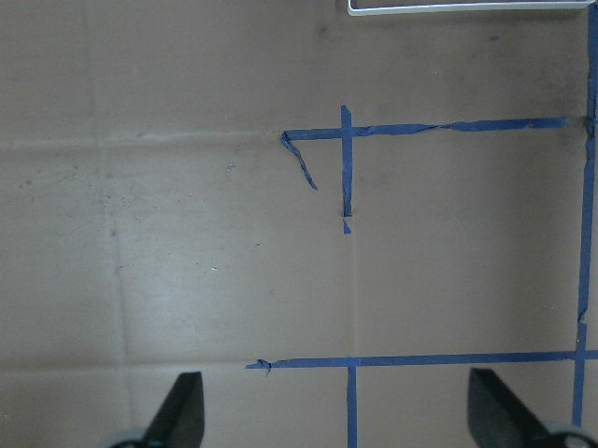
Please report the distance between the lens and the point at (287,380).
A: 18.5 in
B: 12.3 in
C: 27.8 in
D: 8.2 in
A
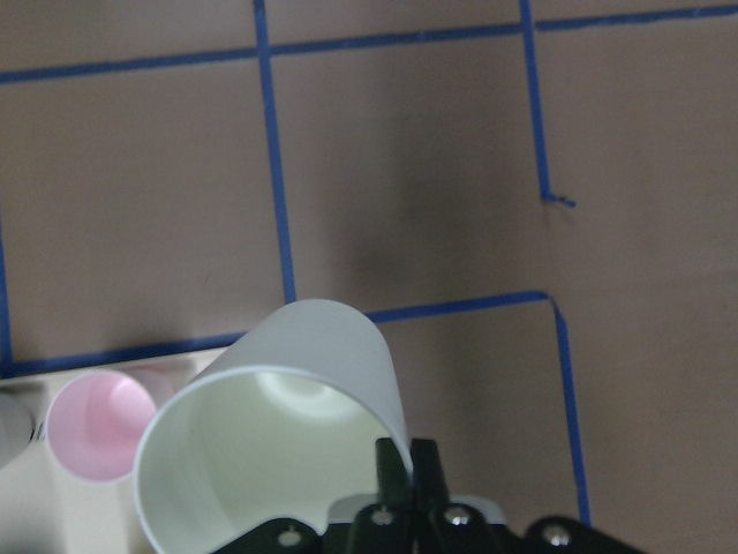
Please report the distance between the lens and the point at (510,304).
A: 12.5 in
B: 19.0 in
C: 28.8 in
B
